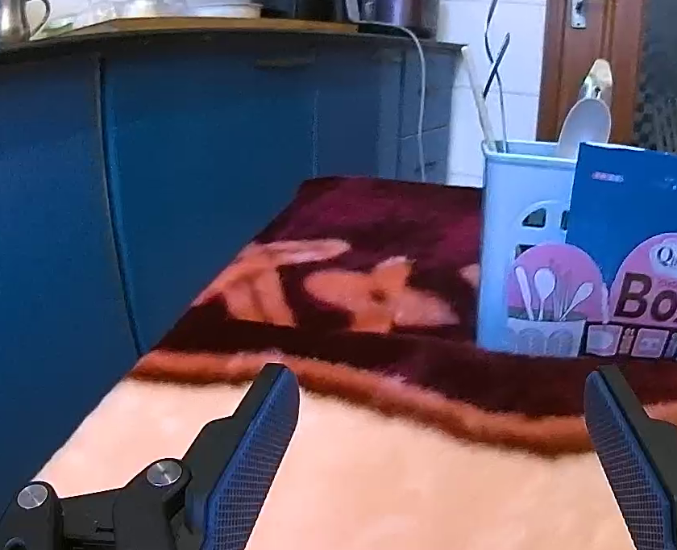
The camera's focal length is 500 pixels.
[request] quick q: the point at (345,124) farther from cam than the point at (351,454)? (yes/no)
[reply] yes
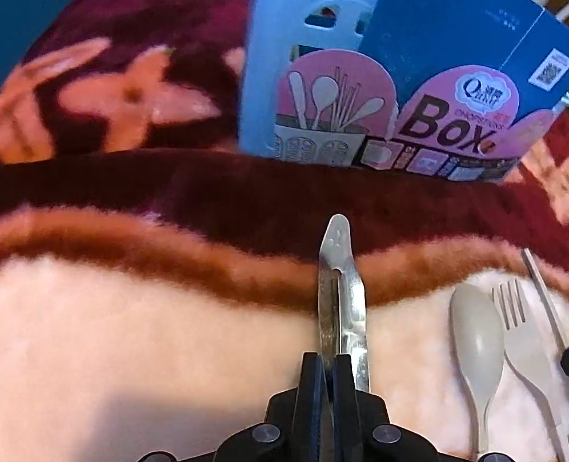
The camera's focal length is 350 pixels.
[request] quick q: the point at (256,174) farther from cam than the point at (119,343)? (yes/no)
[reply] yes
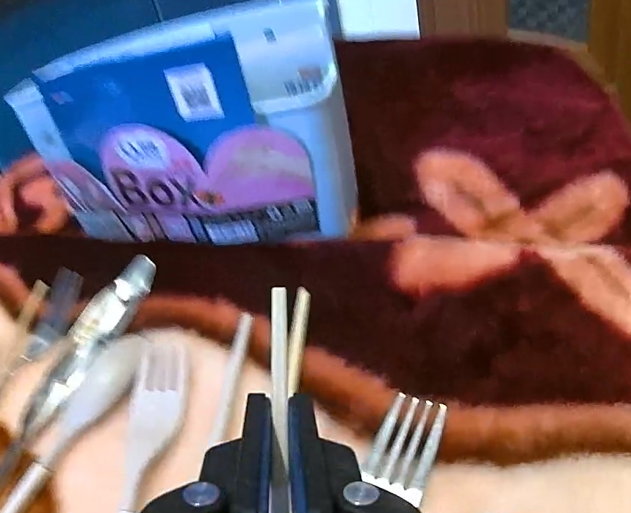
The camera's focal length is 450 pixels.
[request] quick q: the point at (545,130) farther from cam than the point at (369,449)? (yes/no)
[reply] yes
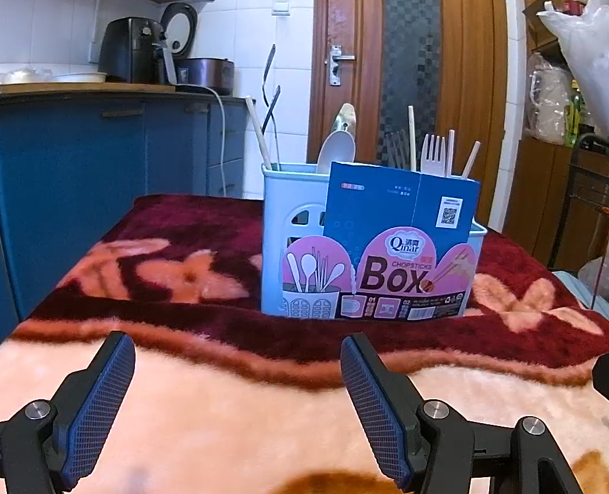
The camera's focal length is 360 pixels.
[request] quick q: the point at (226,295) farther from cam than the point at (486,421)? (yes/no)
[reply] yes
